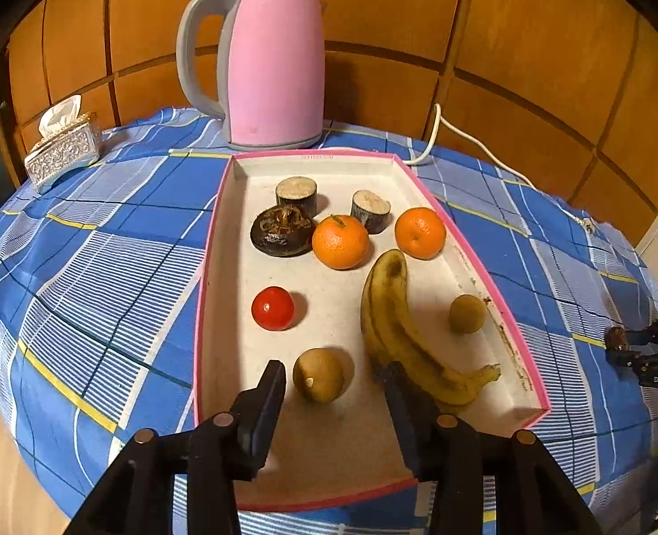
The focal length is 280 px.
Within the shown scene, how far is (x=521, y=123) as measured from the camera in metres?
0.38

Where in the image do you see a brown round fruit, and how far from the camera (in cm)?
(318, 375), 12.3 cm

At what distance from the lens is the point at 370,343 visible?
144 millimetres

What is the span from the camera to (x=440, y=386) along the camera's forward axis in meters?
0.12

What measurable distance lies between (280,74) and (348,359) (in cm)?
31.3

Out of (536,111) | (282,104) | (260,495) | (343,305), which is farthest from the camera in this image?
(536,111)

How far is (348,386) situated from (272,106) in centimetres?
31.4

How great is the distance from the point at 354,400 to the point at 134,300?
172 mm

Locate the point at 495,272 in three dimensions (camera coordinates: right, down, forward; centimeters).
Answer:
(16.2, 0.2, 23.3)

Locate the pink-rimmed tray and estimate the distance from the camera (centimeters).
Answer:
(208, 269), 16.1 centimeters

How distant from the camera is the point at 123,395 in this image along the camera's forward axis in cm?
11.9

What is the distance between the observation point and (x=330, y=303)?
0.596ft

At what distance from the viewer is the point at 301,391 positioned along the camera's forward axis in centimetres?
12.5

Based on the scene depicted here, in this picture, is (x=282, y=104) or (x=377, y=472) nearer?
(x=377, y=472)

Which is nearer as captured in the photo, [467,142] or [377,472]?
[377,472]

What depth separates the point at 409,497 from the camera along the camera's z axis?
10.0cm

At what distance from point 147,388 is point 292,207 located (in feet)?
0.54

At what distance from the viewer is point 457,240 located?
20.6cm

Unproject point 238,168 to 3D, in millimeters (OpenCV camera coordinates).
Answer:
(-98, -109, 277)
